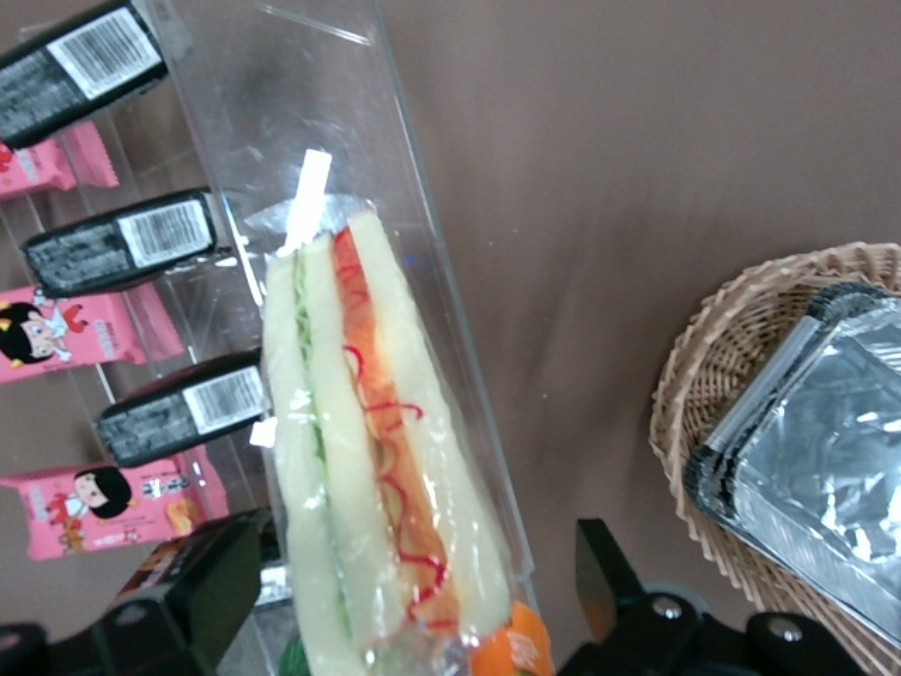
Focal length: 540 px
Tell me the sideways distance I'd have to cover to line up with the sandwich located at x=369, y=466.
Left by 13 millimetres
